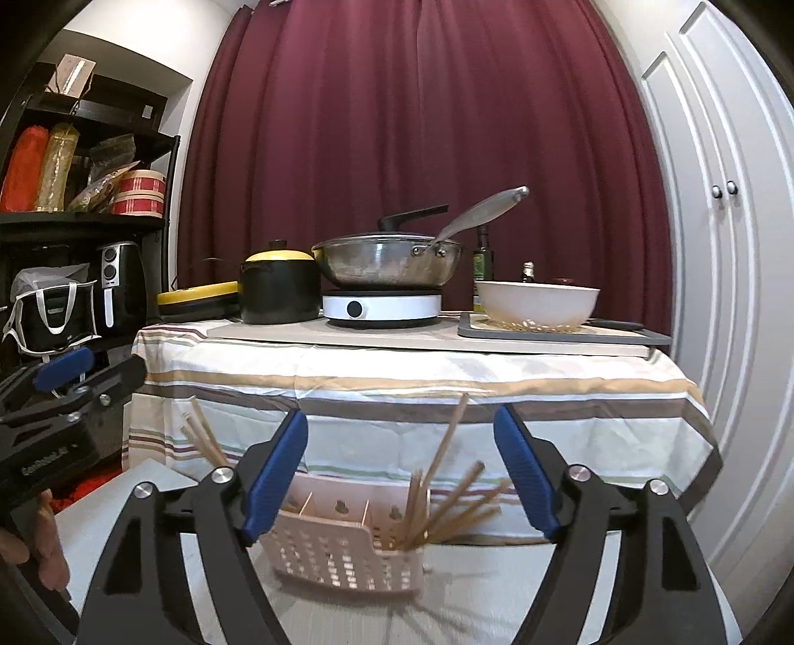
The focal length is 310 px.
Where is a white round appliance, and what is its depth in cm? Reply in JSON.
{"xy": [362, 310], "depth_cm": 53.2}
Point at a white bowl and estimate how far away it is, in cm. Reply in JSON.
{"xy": [519, 303], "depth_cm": 44.9}
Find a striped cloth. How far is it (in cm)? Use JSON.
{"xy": [627, 417], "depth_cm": 34.2}
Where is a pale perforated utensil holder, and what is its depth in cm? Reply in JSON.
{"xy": [340, 543], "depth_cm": 22.8}
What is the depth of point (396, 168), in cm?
89.7
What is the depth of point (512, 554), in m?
0.305
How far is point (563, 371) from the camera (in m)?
0.381
